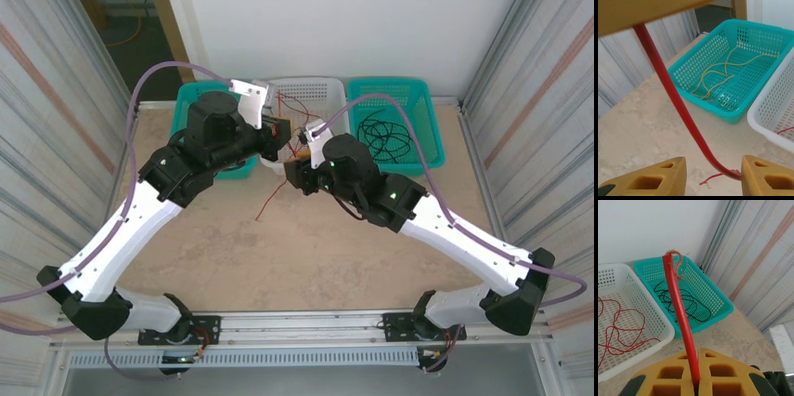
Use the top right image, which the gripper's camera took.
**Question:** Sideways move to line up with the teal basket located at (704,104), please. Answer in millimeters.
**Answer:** left by 23 millimeters

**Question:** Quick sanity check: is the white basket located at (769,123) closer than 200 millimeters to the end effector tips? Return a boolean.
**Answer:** false

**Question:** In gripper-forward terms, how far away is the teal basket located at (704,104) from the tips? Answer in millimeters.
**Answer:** ~297 millimeters

